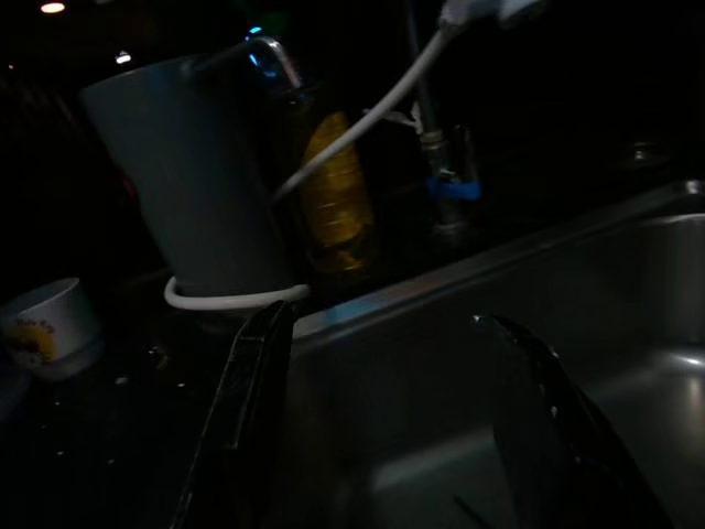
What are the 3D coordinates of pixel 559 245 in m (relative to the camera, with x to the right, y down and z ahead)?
(0.204, -0.014, 0.443)

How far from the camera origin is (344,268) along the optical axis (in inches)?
18.99

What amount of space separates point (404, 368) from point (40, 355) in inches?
13.62

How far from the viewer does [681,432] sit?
43.6 centimetres

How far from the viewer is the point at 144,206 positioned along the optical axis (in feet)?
1.229

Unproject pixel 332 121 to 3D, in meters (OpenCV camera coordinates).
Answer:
(-0.023, -0.135, 0.439)

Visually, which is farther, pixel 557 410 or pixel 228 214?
pixel 228 214

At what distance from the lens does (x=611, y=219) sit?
1.484 ft

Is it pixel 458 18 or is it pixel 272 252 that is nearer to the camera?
pixel 458 18

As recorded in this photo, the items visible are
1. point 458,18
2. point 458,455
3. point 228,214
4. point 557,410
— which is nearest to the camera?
point 557,410

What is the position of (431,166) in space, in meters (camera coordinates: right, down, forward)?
(0.079, -0.095, 0.460)

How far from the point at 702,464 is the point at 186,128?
1.790 ft

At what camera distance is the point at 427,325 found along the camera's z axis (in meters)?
0.436

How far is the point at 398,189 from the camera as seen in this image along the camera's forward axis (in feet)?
1.736

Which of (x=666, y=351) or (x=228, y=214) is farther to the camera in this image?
(x=666, y=351)

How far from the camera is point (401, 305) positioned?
0.432 meters

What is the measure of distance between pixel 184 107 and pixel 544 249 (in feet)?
1.161

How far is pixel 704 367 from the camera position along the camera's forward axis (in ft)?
1.523

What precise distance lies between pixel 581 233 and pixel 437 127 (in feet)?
0.592

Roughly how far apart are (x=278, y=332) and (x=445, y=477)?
0.439m

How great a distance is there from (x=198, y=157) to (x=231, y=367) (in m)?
0.316

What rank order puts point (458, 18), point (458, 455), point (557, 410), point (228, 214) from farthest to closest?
point (458, 455)
point (228, 214)
point (458, 18)
point (557, 410)

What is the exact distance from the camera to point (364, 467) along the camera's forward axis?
45.6cm
